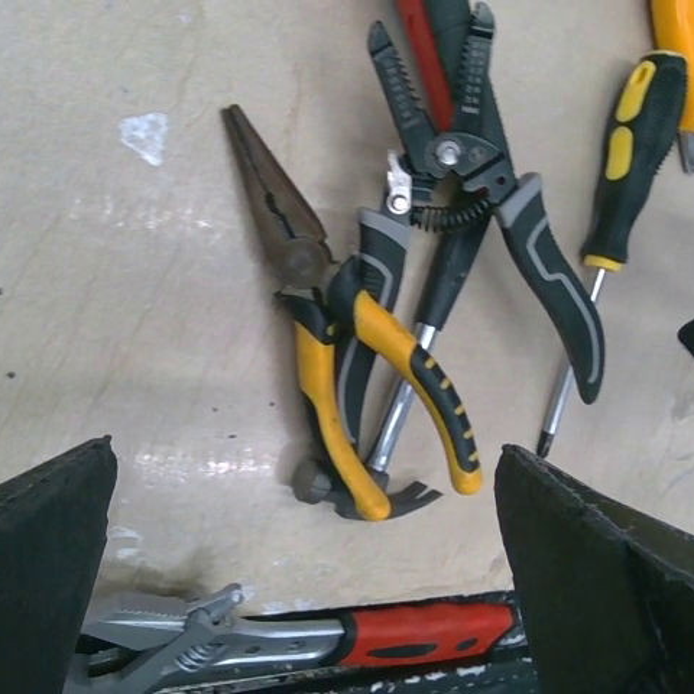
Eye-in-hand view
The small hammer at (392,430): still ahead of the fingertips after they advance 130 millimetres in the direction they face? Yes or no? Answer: no
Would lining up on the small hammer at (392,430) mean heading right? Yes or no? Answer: yes
